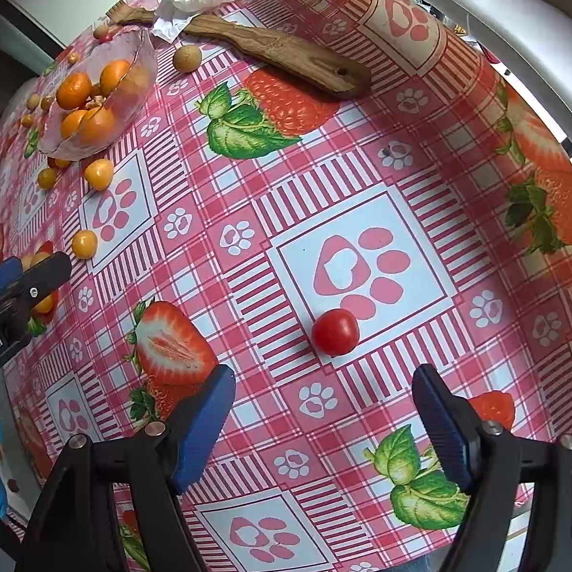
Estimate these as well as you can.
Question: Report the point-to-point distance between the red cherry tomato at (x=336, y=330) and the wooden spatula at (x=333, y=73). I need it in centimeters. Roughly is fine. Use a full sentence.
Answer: The segment joining the red cherry tomato at (x=336, y=330) and the wooden spatula at (x=333, y=73) has a length of 15 cm.

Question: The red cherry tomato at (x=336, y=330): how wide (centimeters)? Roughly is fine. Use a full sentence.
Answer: The real width of the red cherry tomato at (x=336, y=330) is roughly 2 cm.

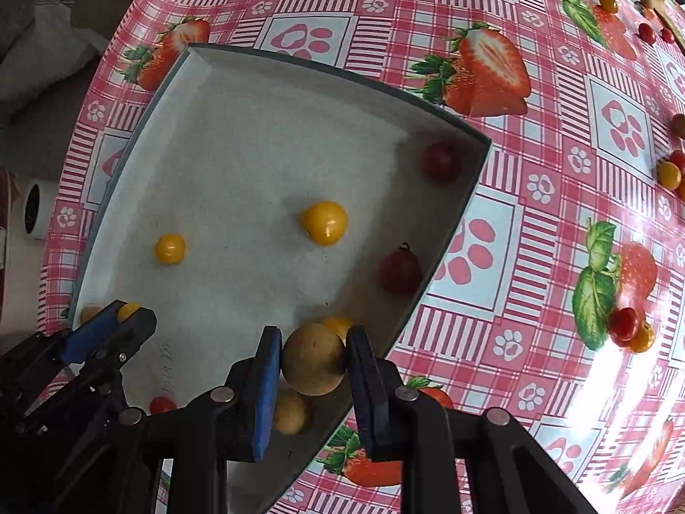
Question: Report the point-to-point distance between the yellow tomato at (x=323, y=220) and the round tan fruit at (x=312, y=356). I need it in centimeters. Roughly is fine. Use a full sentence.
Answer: The segment joining the yellow tomato at (x=323, y=220) and the round tan fruit at (x=312, y=356) has a length of 7 cm.

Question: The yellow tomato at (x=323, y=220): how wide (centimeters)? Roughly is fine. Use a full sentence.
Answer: The real width of the yellow tomato at (x=323, y=220) is roughly 2 cm.

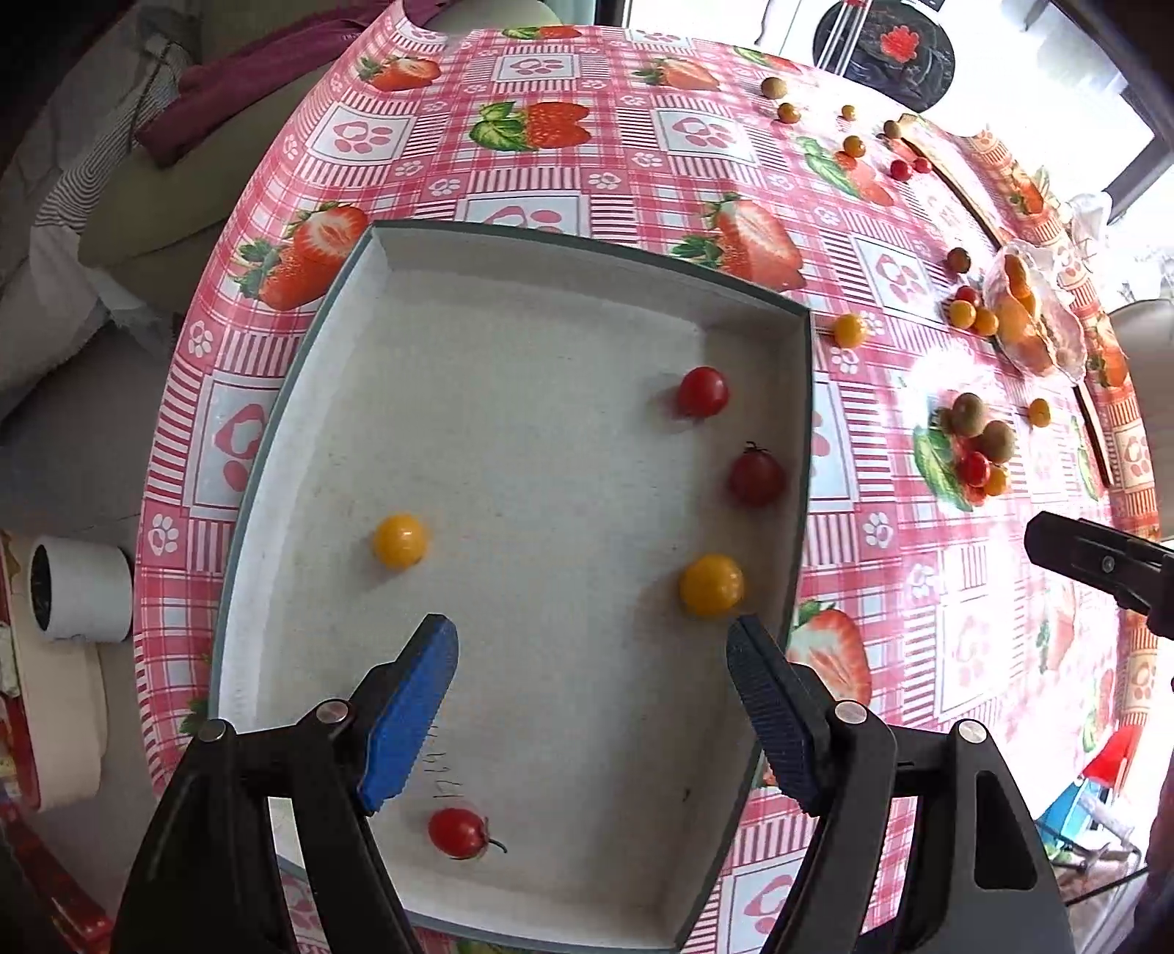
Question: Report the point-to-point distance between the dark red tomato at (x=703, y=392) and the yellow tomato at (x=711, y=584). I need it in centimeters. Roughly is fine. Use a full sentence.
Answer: The segment joining the dark red tomato at (x=703, y=392) and the yellow tomato at (x=711, y=584) has a length of 8 cm.

